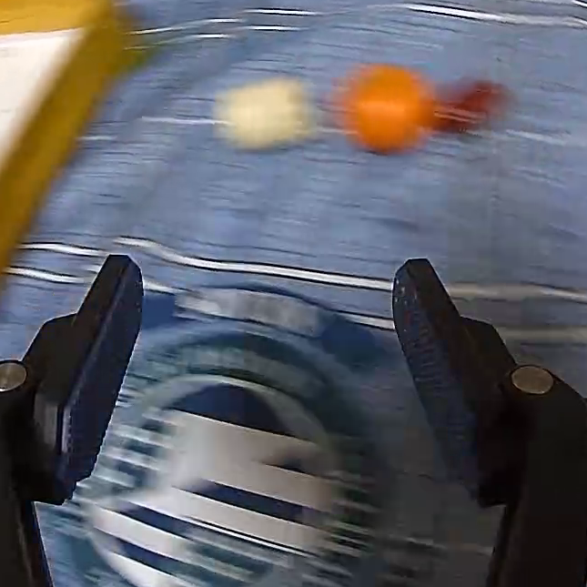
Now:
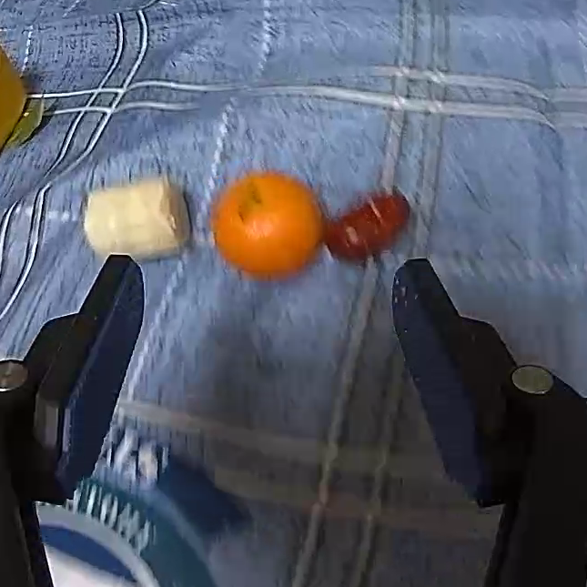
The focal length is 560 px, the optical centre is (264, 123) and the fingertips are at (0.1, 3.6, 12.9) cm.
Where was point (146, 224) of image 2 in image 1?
[273, 121]
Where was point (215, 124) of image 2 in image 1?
[326, 39]
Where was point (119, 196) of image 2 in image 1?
[246, 101]
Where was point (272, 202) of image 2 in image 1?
[386, 95]
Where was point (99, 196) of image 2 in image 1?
[227, 103]
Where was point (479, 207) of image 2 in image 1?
[556, 94]
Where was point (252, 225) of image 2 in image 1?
[370, 113]
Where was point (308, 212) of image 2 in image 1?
[417, 101]
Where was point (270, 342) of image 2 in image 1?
[395, 206]
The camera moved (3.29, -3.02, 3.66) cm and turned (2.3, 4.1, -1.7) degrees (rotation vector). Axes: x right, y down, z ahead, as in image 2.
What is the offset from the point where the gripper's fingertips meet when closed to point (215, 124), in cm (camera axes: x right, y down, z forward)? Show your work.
Match in image 1: (326, 39)
Lens distortion: small
Without the rotation = (326, 39) rotated by (-2.3, -4.1, 1.7) degrees = (288, 64)
Disparity in x = 288 − 215 = 73 px
Pixels from centre = 288 − 264 = 24 px
Depth = (focal length × move right − pixels from centre × move ahead) / disparity = (560 × 3.29 − 24 × 3.66) / 73 = (1842.4 − 87.84) / 73 = 1754.56 / 73 = 24.0 cm
Right of the camera = (x − centre x) × depth / focal length = (215 − 264) × 24.0 / 560 = -2.1 cm
Down from the camera = (y − centre y) × depth / focal length = (124 − 123) × 24.0 / 560 = 0.0 cm
Offset = (right, down, depth) − fingertips = (-2.1, 0.0, 24.0) − (0.1, 3.6, 12.9) = (-2.2, -3.6, 11.1) cm
Would closing now pinch that exact spot? no
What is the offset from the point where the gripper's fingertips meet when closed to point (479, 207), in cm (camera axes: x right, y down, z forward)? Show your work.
Match in image 1: (556, 94)
Lens distortion: too large to triangulate
Estimated depth ≈ 18.8 cm
Right of the camera ≈ 7.7 cm
Down from the camera ≈ 3.0 cm
Offset = (right, down, depth) − fingertips = (7.7, 3.0, 18.8) − (0.1, 3.6, 12.9) = (7.6, -0.6, 5.9) cm
Would closing now pinch that exact spot? no
